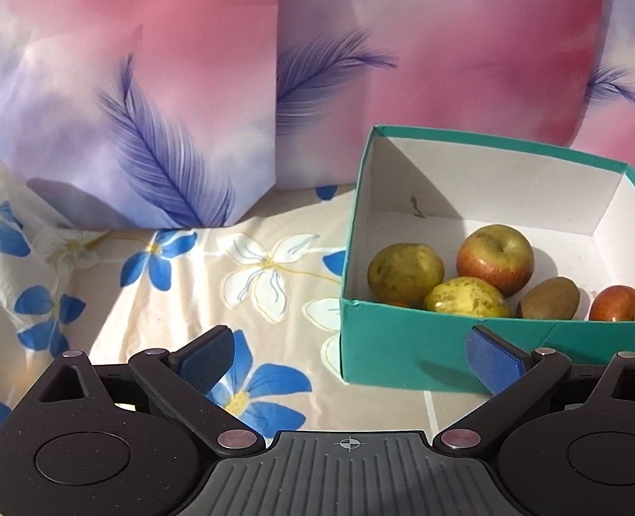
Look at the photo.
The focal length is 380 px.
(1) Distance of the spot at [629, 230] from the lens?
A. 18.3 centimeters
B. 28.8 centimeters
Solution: B.
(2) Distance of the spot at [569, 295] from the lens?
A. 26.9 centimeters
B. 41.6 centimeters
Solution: A.
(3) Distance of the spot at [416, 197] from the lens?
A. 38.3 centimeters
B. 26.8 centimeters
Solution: A.
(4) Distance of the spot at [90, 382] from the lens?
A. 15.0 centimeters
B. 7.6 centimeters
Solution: B.
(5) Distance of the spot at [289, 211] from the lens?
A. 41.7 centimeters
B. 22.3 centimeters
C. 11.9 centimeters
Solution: A.
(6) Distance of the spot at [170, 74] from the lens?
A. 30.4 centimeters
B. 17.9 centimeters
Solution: A.
